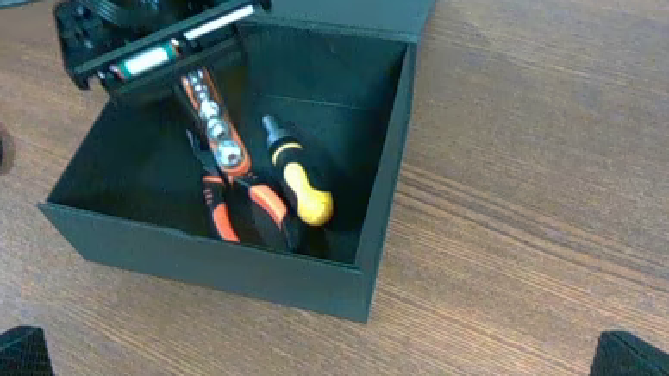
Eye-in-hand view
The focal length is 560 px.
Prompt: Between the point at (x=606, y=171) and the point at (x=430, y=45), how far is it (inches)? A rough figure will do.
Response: 7

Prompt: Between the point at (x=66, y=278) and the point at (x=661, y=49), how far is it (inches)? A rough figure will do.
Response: 21

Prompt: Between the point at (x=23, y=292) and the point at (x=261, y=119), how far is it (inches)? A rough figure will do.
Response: 9

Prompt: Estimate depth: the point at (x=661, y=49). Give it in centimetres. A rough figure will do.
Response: 49

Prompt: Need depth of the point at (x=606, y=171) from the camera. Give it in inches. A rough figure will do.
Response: 17

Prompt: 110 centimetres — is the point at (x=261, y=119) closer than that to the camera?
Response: yep

